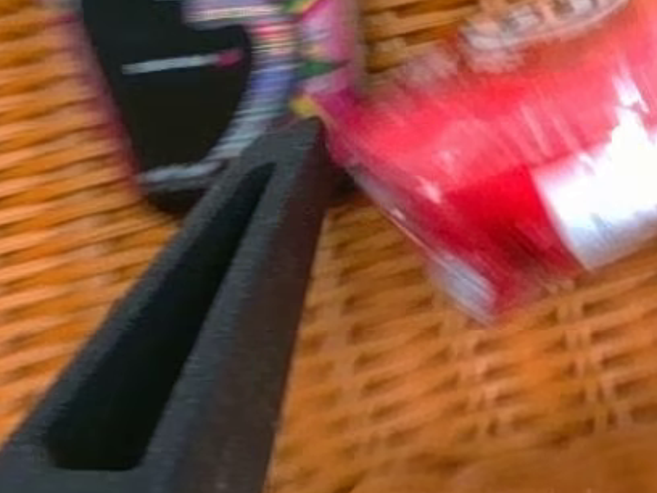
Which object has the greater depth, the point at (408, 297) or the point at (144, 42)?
the point at (408, 297)
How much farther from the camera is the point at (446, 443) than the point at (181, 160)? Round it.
3 cm
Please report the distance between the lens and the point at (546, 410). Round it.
21 cm
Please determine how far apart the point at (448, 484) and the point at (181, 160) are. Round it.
8 cm
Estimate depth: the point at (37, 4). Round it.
24 cm
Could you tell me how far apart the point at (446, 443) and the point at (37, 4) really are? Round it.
13 cm
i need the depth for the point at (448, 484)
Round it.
21 cm
